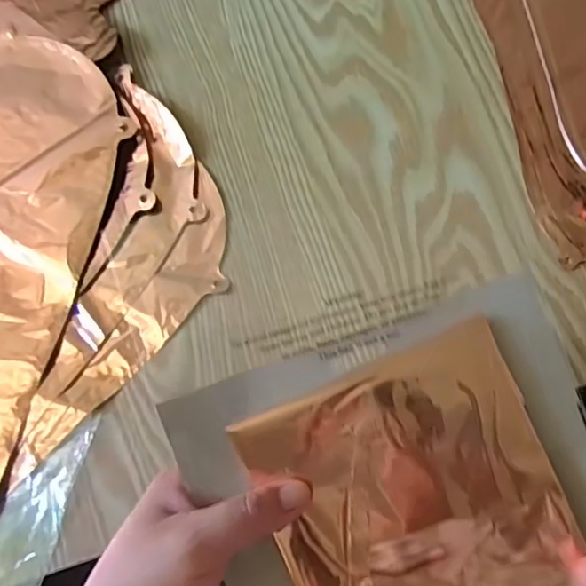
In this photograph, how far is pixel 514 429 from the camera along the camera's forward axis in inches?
9.91

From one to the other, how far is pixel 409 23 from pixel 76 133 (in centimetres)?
24.0

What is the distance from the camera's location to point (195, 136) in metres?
0.40

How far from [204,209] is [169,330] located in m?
0.08

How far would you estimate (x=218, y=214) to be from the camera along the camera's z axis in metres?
0.38

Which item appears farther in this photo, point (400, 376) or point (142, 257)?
point (142, 257)

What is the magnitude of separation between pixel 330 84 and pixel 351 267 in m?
0.14

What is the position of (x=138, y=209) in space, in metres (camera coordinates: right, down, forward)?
(-0.097, -0.052, 0.384)

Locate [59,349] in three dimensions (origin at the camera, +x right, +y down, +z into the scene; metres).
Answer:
(-0.139, 0.036, 0.363)

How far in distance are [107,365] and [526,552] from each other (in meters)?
0.26

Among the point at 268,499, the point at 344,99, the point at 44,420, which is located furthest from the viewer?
the point at 344,99

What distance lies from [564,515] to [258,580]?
0.490 ft

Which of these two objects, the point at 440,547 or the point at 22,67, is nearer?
the point at 440,547

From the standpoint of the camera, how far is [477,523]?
0.809 ft

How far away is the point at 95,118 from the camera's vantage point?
1.319 ft

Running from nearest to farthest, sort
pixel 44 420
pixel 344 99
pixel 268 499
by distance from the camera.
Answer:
pixel 268 499, pixel 44 420, pixel 344 99

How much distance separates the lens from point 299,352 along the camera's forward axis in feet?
0.86

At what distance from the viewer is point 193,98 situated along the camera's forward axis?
0.41 meters

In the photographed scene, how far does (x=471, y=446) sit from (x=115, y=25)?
1.246 ft

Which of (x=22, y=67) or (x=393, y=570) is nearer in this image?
(x=393, y=570)

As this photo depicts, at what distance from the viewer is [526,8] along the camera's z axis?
39.1cm

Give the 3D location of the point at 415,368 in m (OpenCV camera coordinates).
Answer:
(0.061, 0.038, 0.262)

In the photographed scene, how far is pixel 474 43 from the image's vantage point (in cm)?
39.1
